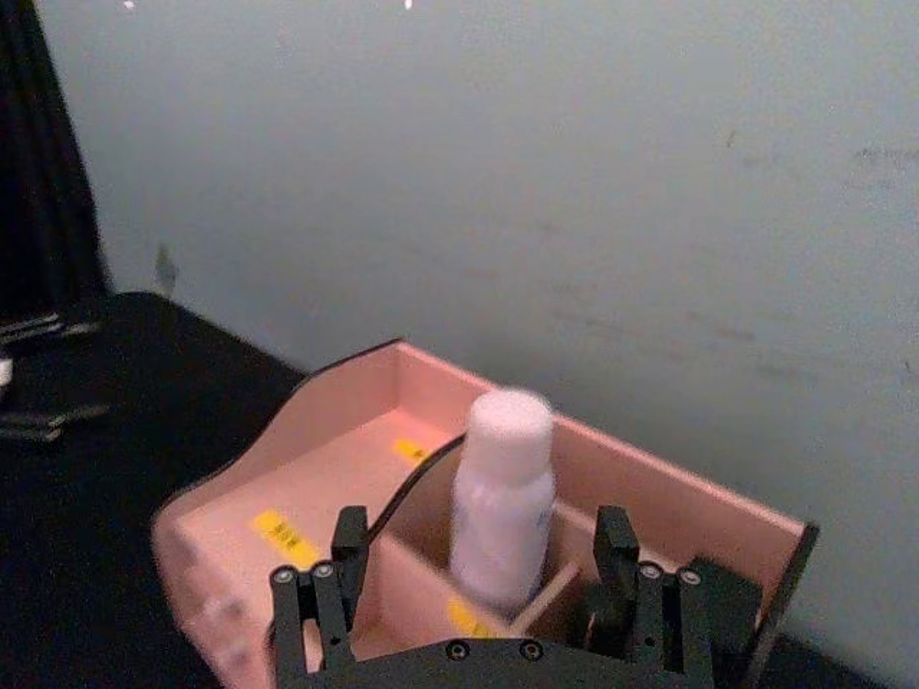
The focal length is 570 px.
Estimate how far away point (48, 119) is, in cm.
82.7
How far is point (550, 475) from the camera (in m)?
0.243
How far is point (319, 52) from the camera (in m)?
0.471
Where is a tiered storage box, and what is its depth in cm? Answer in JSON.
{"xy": [330, 474], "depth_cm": 35.7}
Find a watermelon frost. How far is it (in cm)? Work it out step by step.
Location: (498, 495)
Opposite edges: (451, 500), (553, 503)
Span in the image = √((553 − 451)² + (503 − 500)²) = 102 px
Real span ≈ 4.5 cm
Distance from the camera = focal length × real span ÷ span in the image = 570 × 4.5 ÷ 102 = 25.1 cm
